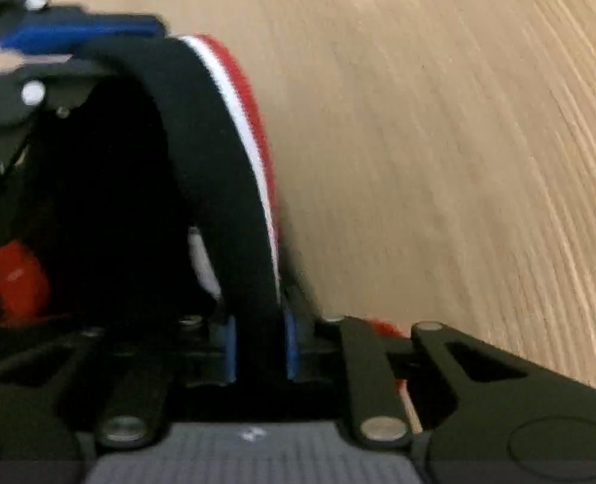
Operator: How far is the surface at (86, 357) from where the picture was taken?
Robot: around 75 mm
Operator: Give me the depth of the surface at (124, 476).
Robot: around 49 mm
Operator: Estimate how far from the lens the surface at (94, 354) is.
Robot: around 77 mm
Operator: Nearer to camera: the surface at (369, 372), or the surface at (4, 399)?
Robot: the surface at (4, 399)
